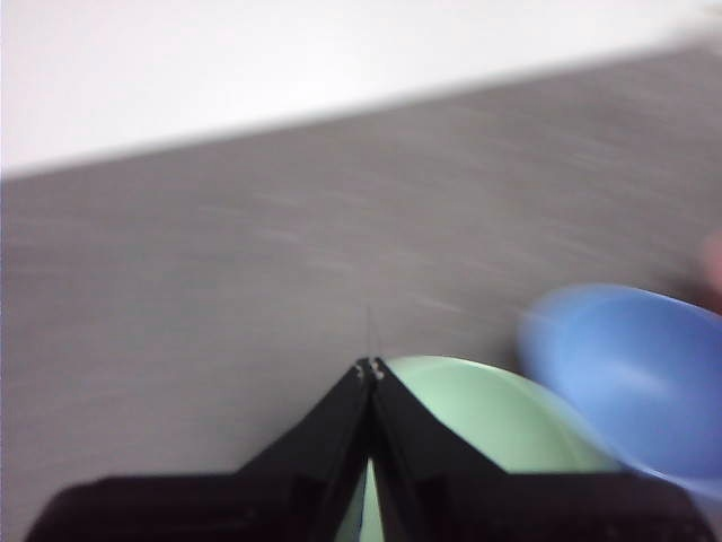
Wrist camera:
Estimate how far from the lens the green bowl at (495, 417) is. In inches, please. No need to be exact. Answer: 13
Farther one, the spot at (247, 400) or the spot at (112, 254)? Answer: spot at (112, 254)
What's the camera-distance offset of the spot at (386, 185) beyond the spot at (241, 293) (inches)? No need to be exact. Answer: 6
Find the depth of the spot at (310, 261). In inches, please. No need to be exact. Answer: 21
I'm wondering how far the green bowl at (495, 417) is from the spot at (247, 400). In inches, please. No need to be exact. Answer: 8
